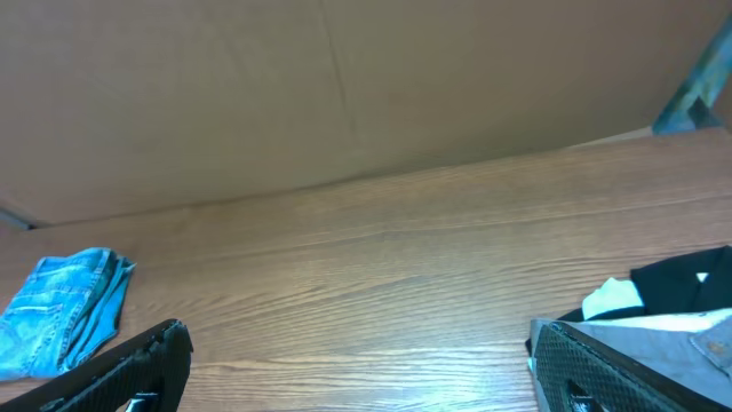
Q1. What depth would a depth sensor at the camera report for the spot at pixel (654, 232)?
a. 573 millimetres
b. 287 millimetres
A1. a

Q2. How far away from the viewer does the spot at pixel (116, 234) sit?
a. 861 millimetres
b. 397 millimetres
A2. a

Q3. Quick sanity check: the spot at pixel (71, 72) more than 220 millimetres out from the camera?
a. No
b. Yes
A3. b

Q4. In terms of distance to the camera, which is greater: the spot at pixel (638, 267) or the spot at pixel (253, 232)?
a. the spot at pixel (638, 267)
b. the spot at pixel (253, 232)
A4. b

